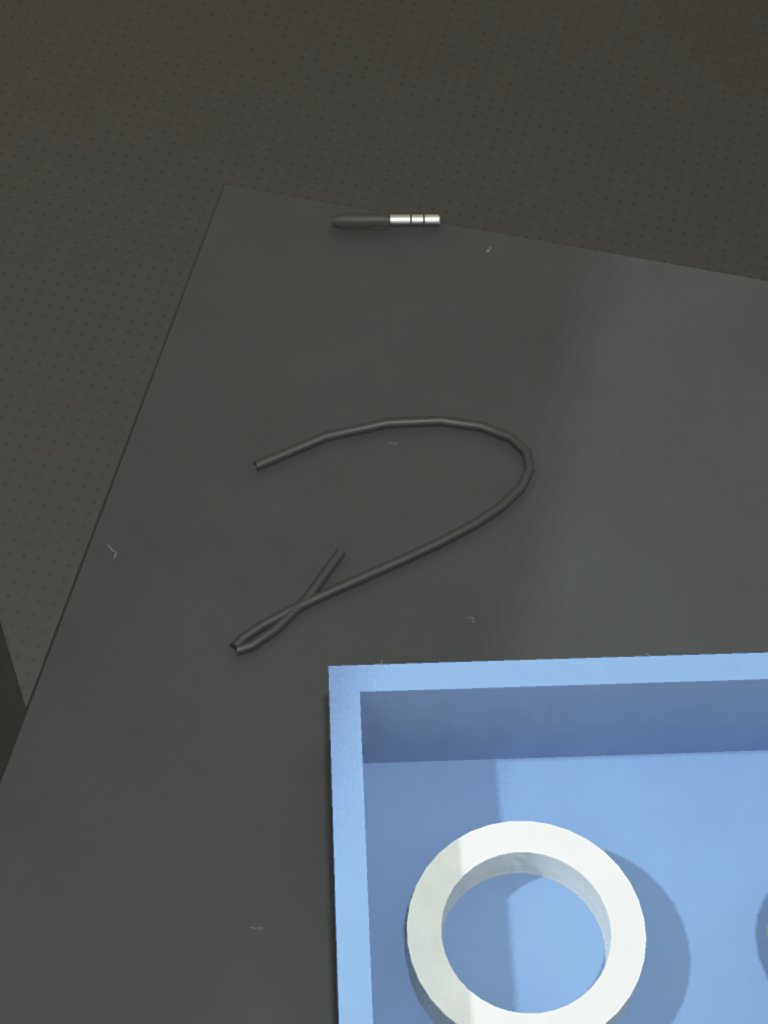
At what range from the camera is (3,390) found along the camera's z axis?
2.064m

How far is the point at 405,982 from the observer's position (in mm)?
869

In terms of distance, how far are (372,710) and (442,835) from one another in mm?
74

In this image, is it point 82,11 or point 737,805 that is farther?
point 82,11

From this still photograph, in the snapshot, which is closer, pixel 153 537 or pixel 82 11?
pixel 153 537

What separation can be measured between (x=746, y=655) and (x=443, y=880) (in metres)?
0.173

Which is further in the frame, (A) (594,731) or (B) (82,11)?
(B) (82,11)

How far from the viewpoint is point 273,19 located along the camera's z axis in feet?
7.851

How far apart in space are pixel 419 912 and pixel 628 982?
0.097 metres

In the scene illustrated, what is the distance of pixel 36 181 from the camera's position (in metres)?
2.235

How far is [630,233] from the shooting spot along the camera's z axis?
220.1 cm

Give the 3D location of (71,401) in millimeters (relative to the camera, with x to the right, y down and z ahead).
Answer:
(-334, -118, 2056)

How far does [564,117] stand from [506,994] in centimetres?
160.2

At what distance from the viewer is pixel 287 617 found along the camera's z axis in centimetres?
97.3

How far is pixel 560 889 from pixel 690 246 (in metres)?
1.407

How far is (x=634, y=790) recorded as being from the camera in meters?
0.924

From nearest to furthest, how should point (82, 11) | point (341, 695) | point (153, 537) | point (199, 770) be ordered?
1. point (341, 695)
2. point (199, 770)
3. point (153, 537)
4. point (82, 11)

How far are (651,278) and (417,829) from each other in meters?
0.373

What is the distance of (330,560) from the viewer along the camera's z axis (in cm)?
99.2

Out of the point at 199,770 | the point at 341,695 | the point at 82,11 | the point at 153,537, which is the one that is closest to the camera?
the point at 341,695

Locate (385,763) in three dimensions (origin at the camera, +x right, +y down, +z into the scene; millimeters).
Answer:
(1, 122, 930)

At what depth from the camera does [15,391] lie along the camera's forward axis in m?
2.063

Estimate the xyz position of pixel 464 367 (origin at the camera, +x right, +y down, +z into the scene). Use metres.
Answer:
(0.045, -0.080, 1.071)
